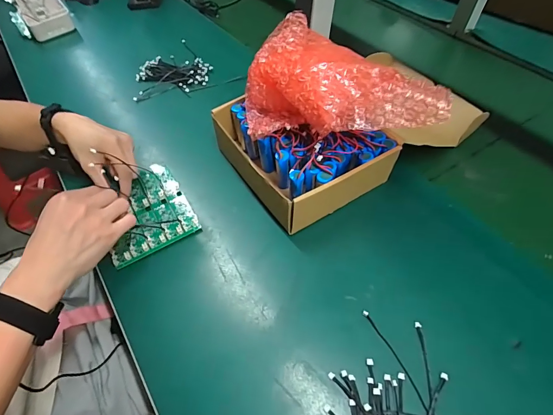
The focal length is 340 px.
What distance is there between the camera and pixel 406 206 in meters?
0.479

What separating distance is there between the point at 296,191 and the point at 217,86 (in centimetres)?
35.1

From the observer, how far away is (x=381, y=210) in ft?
1.553

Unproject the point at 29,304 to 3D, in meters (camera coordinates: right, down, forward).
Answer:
(-0.238, 0.093, 0.309)

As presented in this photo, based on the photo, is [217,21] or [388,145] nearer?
[388,145]

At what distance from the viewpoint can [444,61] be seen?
2.721 ft

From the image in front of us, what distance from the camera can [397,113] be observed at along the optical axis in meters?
0.372

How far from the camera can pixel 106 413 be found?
470 millimetres

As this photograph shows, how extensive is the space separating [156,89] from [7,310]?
18.58 inches

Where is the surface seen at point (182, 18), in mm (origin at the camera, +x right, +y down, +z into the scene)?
(-242, -485, 856)

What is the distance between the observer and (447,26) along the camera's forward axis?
0.772m

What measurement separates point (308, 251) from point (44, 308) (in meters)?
0.300

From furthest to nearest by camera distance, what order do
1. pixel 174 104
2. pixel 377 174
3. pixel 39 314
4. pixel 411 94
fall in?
pixel 174 104, pixel 377 174, pixel 411 94, pixel 39 314

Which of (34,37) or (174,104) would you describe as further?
(34,37)

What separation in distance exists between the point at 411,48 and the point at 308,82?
2.161 ft

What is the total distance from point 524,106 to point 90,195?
88.2cm

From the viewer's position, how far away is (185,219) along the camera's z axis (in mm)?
459

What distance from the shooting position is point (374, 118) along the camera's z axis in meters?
0.371

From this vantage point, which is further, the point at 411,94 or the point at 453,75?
the point at 453,75

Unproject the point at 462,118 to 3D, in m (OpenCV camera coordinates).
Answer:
(0.259, -0.125, 0.500)

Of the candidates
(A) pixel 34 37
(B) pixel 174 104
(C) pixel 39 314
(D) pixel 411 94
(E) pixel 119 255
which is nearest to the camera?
(C) pixel 39 314

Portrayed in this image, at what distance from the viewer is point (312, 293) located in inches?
16.96

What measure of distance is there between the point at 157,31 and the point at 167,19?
4.1 centimetres
